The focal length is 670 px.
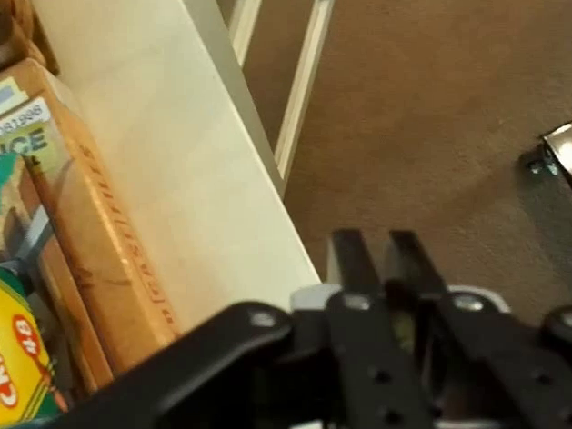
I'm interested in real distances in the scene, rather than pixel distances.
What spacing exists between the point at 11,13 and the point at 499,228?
4.048 feet

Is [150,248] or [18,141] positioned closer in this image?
[18,141]

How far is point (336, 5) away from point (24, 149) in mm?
1315

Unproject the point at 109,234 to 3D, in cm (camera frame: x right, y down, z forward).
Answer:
(-8.7, 1.0, 32.5)

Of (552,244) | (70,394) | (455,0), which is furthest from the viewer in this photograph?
(455,0)

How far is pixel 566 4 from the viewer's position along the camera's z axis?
1.51 m

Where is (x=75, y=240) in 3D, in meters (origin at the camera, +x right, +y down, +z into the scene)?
(-0.104, 0.013, 0.325)

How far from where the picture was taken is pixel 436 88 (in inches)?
58.70

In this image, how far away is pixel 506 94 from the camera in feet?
4.84

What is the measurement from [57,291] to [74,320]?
17 millimetres

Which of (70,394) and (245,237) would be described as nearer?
(70,394)

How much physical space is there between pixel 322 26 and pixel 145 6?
40.66 inches

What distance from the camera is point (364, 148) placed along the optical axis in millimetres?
1476

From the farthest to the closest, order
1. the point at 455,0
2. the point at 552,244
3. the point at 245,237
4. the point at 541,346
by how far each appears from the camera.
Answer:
1. the point at 455,0
2. the point at 552,244
3. the point at 245,237
4. the point at 541,346

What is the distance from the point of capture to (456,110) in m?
1.48

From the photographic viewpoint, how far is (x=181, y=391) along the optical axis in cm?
10.0

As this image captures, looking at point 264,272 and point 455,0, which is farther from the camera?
point 455,0

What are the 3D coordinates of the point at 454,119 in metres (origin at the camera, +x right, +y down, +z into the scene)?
(0.364, -0.207, 1.473)

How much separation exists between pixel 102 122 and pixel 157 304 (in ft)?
0.41

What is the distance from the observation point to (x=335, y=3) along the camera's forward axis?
1548 mm

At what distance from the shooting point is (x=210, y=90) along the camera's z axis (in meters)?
0.39

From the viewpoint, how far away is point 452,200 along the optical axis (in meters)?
1.44

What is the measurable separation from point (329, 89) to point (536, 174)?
1.564 ft
